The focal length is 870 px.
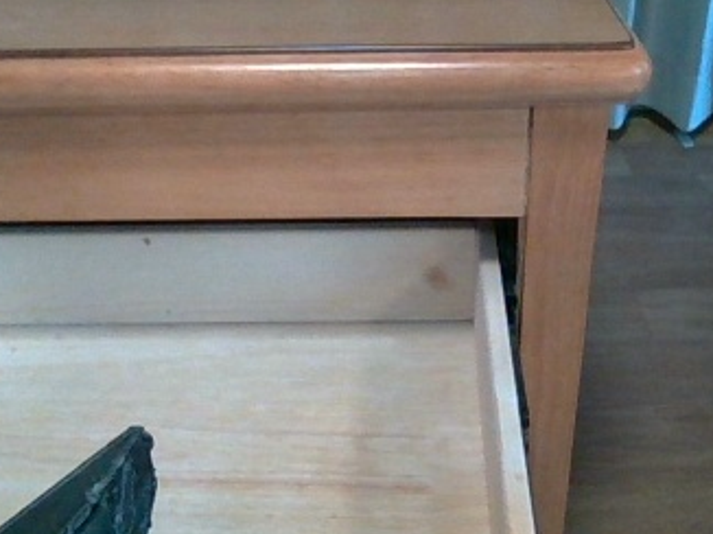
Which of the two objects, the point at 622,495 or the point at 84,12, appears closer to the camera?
the point at 84,12

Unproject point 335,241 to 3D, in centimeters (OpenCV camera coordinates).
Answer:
(-1.1, -1.5, 50.6)

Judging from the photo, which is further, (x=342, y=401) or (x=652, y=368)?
(x=652, y=368)

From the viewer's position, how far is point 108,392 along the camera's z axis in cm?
50.3

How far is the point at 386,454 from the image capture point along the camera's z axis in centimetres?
45.0

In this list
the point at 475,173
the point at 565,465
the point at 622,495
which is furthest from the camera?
the point at 622,495

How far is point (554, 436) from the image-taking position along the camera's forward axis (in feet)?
1.693

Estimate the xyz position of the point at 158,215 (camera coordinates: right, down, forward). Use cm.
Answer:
(-10.0, -2.6, 45.1)

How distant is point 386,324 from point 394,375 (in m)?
0.045

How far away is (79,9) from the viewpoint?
468 millimetres

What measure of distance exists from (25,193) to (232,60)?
13.4 centimetres

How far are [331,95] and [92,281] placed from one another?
215 mm

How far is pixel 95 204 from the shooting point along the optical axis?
0.450 metres

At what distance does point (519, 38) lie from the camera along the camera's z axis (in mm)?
402

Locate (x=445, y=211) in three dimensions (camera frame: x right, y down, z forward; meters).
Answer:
(0.045, -0.028, 0.439)

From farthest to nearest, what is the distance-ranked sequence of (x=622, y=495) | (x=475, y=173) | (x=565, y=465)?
(x=622, y=495) → (x=565, y=465) → (x=475, y=173)

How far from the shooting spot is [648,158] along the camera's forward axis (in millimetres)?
1365

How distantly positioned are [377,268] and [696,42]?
3.384 ft

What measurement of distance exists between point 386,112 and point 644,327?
690 millimetres

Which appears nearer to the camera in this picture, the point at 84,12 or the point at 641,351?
the point at 84,12

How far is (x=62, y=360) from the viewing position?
1.735ft

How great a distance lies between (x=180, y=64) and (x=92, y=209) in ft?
0.318

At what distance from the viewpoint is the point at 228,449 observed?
1.516 feet
